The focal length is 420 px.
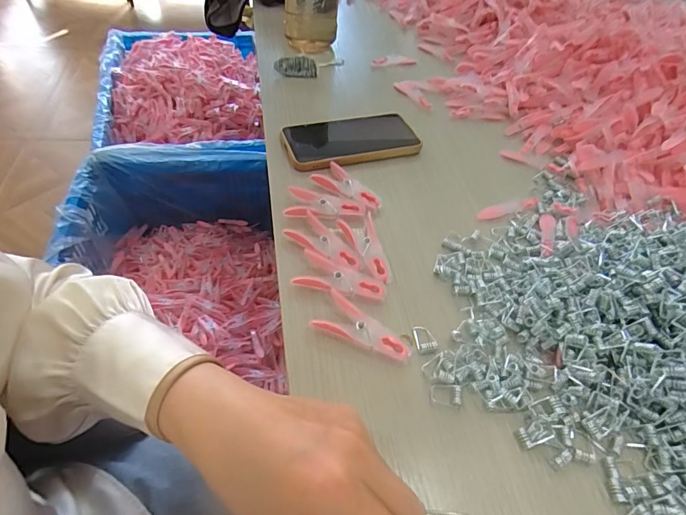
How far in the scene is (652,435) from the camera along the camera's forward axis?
291 mm

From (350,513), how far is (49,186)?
5.295ft

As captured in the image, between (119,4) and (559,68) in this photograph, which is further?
(119,4)

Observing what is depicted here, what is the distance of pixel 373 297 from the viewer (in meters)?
0.350

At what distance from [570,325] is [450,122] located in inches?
12.70

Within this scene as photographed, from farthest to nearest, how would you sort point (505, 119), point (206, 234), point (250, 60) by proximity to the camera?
1. point (250, 60)
2. point (206, 234)
3. point (505, 119)

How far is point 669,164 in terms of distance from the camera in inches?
18.77

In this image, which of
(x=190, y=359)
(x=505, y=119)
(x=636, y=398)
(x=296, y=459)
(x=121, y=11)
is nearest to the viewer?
(x=296, y=459)

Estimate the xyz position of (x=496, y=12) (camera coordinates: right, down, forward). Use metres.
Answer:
(0.260, -0.414, 0.707)

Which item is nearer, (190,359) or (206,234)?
(190,359)

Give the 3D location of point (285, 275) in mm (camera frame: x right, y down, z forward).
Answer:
(-50, 15, 362)

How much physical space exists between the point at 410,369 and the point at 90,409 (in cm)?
22.6

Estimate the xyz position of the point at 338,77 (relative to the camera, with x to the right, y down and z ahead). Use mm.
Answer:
(-6, -261, 607)

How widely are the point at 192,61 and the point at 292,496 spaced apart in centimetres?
124.9

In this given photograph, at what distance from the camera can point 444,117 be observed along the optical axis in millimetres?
554

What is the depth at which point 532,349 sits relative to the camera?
13.17 inches

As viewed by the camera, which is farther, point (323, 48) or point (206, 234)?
point (206, 234)

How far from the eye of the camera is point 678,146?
475mm

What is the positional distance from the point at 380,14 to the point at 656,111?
1.632 ft

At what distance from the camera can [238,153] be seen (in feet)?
3.222

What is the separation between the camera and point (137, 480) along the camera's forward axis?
40.7cm

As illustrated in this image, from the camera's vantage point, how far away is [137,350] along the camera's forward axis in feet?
0.849

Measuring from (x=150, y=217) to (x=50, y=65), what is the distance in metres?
1.451
